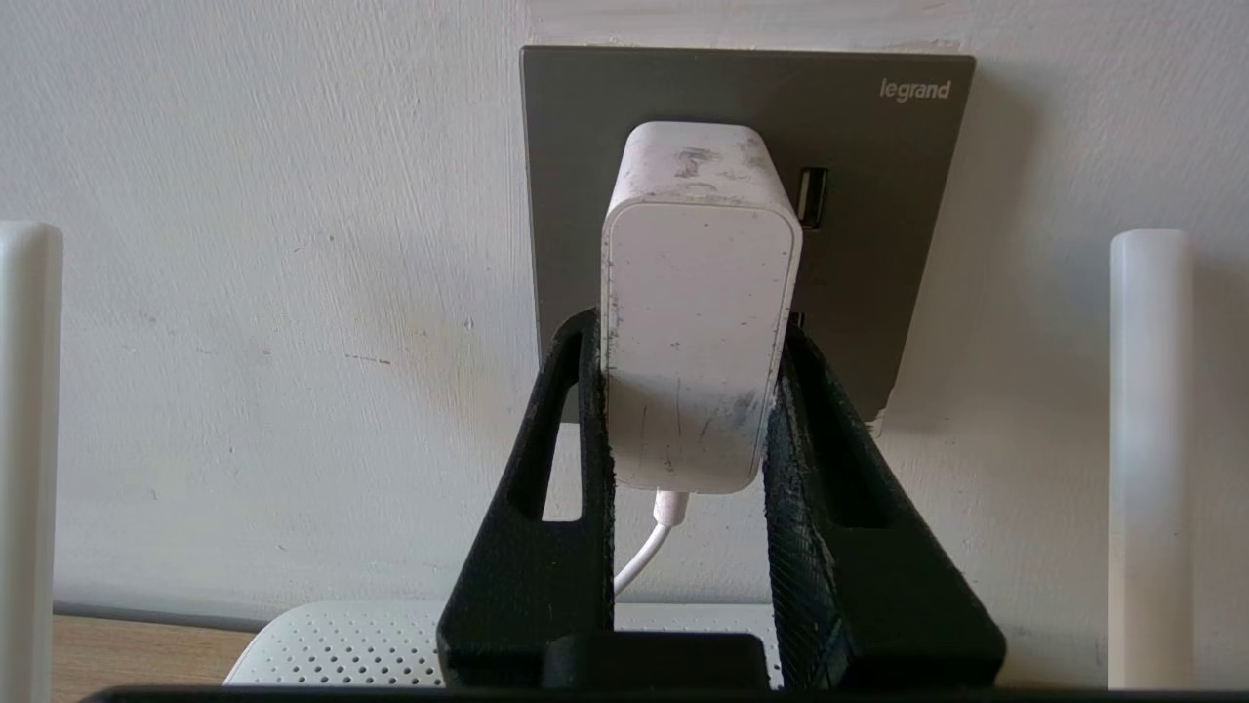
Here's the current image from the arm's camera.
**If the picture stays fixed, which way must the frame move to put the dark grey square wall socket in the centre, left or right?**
right

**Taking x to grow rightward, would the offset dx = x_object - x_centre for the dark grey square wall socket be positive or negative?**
positive

